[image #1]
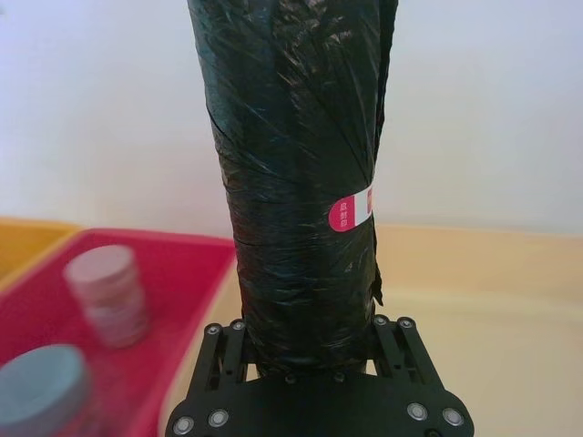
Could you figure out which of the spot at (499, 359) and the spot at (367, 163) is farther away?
The spot at (499, 359).
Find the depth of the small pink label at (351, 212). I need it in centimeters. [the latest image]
10.7 cm.
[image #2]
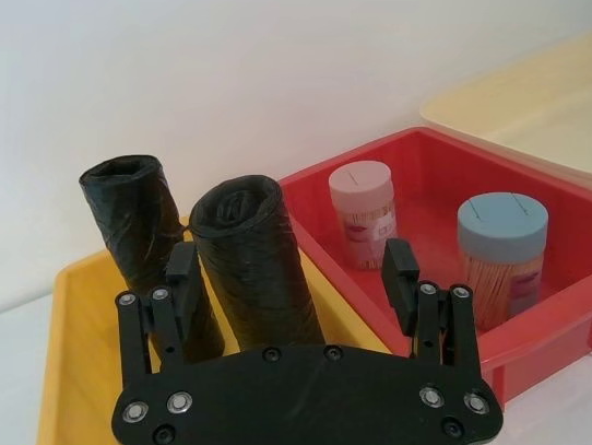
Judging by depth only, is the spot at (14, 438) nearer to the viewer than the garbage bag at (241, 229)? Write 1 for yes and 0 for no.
0
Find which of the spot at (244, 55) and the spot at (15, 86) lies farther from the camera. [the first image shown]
The spot at (15, 86).
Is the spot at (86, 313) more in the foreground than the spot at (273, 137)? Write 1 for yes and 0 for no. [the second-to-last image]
0
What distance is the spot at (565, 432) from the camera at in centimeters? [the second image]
25.4 cm.
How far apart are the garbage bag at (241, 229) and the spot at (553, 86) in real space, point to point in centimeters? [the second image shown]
56.8 cm.
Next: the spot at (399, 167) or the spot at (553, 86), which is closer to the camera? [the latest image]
The spot at (399, 167).
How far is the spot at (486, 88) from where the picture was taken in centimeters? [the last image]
54.5 cm.
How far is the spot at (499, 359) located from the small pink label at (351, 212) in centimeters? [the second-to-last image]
29.0 cm.
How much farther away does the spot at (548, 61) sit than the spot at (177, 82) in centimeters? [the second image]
14.6 cm.
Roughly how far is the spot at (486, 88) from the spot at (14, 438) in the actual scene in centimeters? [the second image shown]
60.8 cm.
